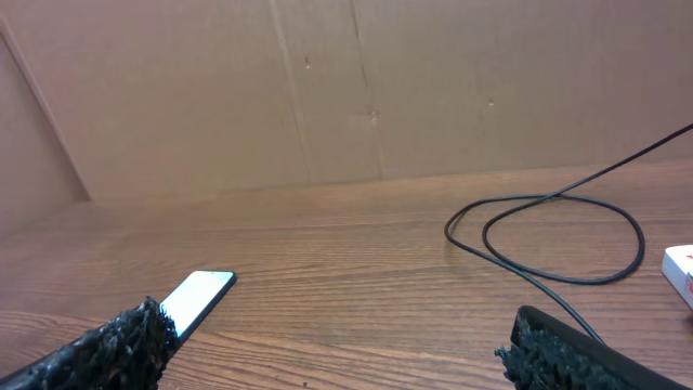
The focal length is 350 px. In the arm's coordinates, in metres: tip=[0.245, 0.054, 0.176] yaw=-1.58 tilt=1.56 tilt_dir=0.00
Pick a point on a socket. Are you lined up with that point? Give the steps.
Socket: at (681, 272)
Where the gripper would land if lowered straight down: below the image
Error right in the image ≈ 0.253 m
Error up in the image ≈ 0.167 m
Image right, in the arm's axes = (cos(yaw), sin(yaw)) = (cos(-1.58), sin(-1.58)) = (-0.009, -1.000)
Image up, in the arm's axes = (-sin(yaw), cos(yaw)) = (1.000, -0.009)
Move = error right × image right + error up × image up = 0.253 × (-0.009, -1.000) + 0.167 × (1.000, -0.009) = (0.165, -0.255) m
Target = tip + move = (0.245, 0.054) + (0.165, -0.255) = (0.410, -0.201) m
Length of the move = √(0.165² + (-0.255)²) = 0.304 m
Lined up (within 0.02 m)? 0.304 ≥ 0.02, so no
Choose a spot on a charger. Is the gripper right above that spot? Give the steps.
Charger: at (552, 232)
Where the gripper would land if lowered straight down: below the image
Error right in the image ≈ 0.209 m
Error up in the image ≈ 0.283 m
Image right, in the arm's axes = (cos(yaw), sin(yaw)) = (cos(-1.58), sin(-1.58)) = (-0.009, -1.000)
Image up, in the arm's axes = (-sin(yaw), cos(yaw)) = (1.000, -0.009)
Move = error right × image right + error up × image up = 0.209 × (-0.009, -1.000) + 0.283 × (1.000, -0.009) = (0.281, -0.212) m
Target = tip + move = (0.245, 0.054) + (0.281, -0.212) = (0.526, -0.158) m
Length of the move = √(0.281² + (-0.212)²) = 0.352 m
Lined up (within 0.02 m)? 0.352 ≥ 0.02, so no
